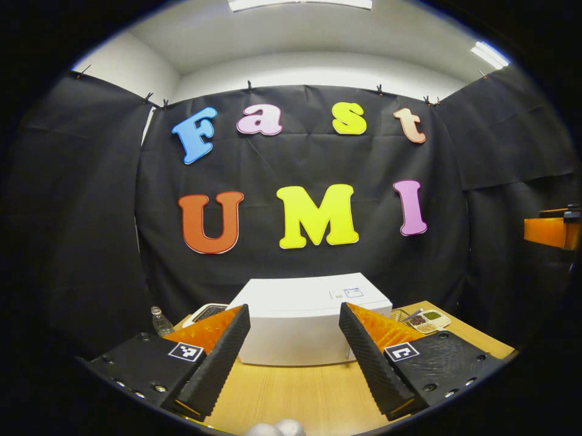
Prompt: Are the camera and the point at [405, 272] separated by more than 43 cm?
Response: yes

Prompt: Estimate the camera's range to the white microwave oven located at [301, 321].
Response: about 35.1 cm

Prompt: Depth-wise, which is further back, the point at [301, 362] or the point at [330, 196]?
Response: the point at [330, 196]

